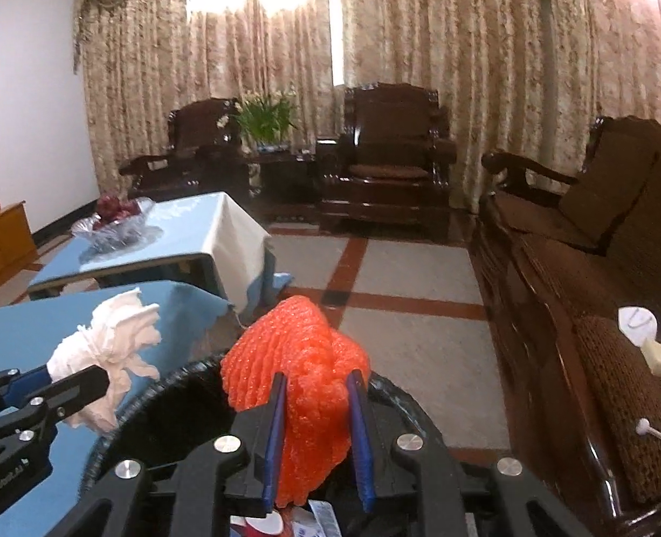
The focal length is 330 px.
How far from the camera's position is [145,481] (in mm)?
57

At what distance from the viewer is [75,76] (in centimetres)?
257.2

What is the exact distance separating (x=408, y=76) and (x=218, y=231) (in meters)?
2.156

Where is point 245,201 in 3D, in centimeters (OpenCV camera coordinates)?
(-63.8, -51.6, 242.5)

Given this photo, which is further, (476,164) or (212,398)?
(476,164)

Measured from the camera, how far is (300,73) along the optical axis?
235.8 cm

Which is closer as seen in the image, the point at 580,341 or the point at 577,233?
the point at 580,341

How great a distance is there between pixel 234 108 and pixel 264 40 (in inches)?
25.88

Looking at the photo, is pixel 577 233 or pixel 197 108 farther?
pixel 197 108

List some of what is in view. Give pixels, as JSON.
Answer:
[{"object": "orange foam fruit net", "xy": [301, 371]}]

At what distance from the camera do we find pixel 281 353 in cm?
13.5

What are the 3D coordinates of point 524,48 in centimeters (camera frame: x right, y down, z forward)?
(153.7, -176.7, 184.4)

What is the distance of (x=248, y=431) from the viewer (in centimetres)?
8.4

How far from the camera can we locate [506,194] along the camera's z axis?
1.510 m

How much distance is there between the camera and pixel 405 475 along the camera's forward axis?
0.067 m

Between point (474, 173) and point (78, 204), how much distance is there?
417.2cm

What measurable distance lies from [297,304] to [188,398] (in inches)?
9.50

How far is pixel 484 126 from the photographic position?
2199 millimetres
